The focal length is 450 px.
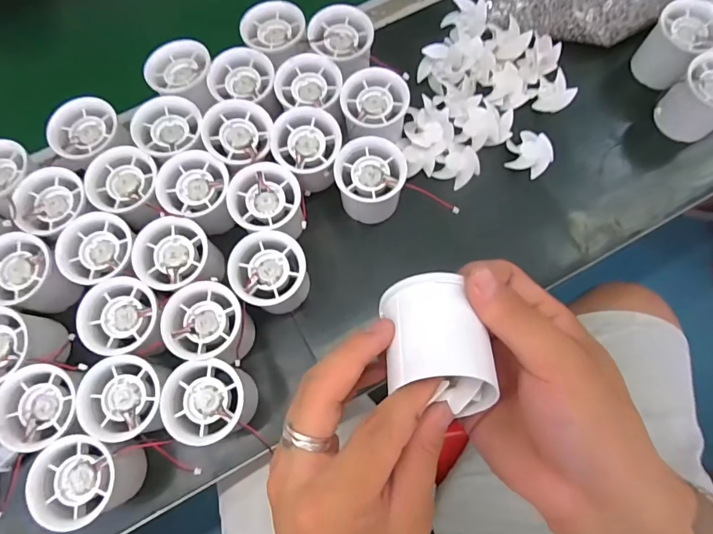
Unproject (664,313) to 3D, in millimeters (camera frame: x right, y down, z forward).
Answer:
(384, 58, 557)

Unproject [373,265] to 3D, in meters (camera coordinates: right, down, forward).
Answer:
(0.017, -0.001, 0.460)

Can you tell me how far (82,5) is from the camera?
1003 mm

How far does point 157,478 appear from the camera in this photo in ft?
1.130

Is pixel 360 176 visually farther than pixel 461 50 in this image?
No

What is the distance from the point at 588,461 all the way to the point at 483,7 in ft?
1.315

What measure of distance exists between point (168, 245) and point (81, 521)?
193 millimetres

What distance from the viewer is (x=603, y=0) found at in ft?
1.335

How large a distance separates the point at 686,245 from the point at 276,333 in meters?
1.275

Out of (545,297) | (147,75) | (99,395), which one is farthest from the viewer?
(147,75)

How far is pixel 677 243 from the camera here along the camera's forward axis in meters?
1.212

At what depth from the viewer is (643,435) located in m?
0.204

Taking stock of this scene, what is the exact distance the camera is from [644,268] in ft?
4.133

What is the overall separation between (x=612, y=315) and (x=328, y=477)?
466mm

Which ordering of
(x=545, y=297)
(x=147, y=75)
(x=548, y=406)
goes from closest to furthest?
(x=548, y=406)
(x=545, y=297)
(x=147, y=75)

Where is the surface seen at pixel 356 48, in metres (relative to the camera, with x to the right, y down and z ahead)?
(0.000, -0.191, 0.392)

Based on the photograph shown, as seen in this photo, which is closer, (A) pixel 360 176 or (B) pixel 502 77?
(A) pixel 360 176

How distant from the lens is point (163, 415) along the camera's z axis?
0.304 meters

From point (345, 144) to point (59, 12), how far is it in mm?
1001

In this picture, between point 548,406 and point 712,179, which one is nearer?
point 548,406

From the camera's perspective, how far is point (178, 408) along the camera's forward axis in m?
0.311

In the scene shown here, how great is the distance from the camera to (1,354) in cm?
32.1

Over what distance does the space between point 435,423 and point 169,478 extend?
24.6 centimetres
